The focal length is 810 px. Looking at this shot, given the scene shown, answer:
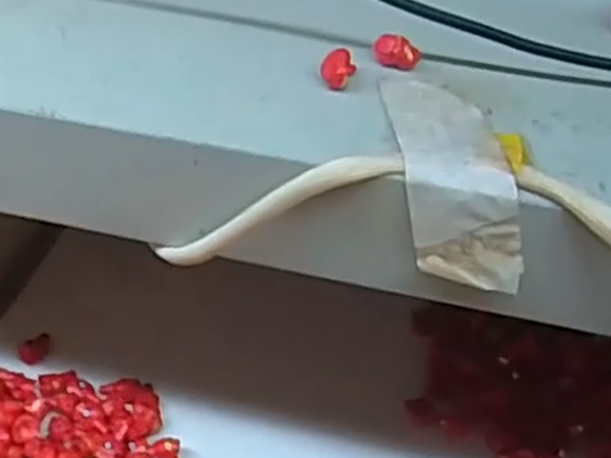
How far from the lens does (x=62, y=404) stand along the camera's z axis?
0.513 metres

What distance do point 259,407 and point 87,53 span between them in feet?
1.027

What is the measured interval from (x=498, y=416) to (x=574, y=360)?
6.7cm

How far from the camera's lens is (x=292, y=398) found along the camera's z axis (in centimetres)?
58.5

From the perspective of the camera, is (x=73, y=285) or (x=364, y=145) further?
(x=73, y=285)

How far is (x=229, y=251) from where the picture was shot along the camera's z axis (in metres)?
0.345

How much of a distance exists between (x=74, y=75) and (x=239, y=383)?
308 mm

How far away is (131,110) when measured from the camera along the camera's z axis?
0.331m

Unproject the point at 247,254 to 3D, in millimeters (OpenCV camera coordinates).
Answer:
(-25, 11, 348)

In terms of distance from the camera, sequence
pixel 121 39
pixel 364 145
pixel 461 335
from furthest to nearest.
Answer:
pixel 461 335
pixel 121 39
pixel 364 145

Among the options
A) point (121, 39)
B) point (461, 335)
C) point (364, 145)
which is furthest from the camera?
point (461, 335)

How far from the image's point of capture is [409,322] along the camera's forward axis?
57.0 cm

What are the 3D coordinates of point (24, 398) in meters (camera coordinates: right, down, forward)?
(-0.182, 0.110, 0.516)

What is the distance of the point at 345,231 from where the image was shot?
0.332 metres

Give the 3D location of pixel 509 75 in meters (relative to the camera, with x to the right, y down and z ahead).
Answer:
(0.093, -0.071, 0.376)

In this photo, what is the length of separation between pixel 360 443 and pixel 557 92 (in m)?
0.292

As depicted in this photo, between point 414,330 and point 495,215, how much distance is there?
0.879ft

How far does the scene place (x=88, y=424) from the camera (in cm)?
50.2

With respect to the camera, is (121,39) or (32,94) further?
(121,39)

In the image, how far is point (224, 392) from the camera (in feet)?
1.949

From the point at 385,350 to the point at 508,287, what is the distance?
0.811ft

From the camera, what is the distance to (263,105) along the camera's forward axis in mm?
345

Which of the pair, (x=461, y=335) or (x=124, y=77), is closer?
(x=124, y=77)
